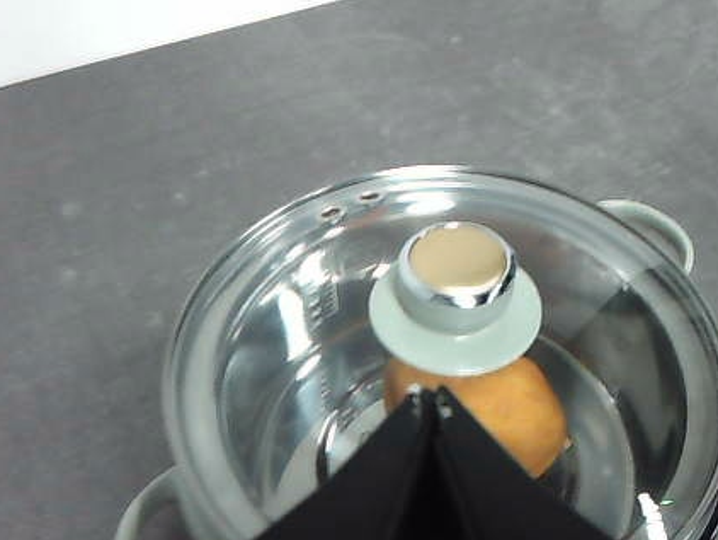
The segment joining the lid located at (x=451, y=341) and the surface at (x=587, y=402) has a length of 145mm.
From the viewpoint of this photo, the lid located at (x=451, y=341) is 301mm away.
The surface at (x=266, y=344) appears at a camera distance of 383mm.
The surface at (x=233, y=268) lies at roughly 377mm from the camera.
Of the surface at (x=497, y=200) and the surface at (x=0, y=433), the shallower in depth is the surface at (x=497, y=200).
